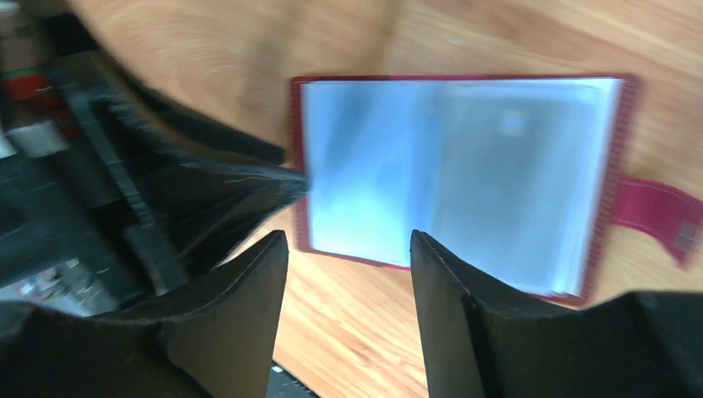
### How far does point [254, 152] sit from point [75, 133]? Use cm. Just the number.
9.5

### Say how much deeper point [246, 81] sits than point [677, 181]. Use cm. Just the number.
7.3

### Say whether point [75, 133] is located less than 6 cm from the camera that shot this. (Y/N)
N

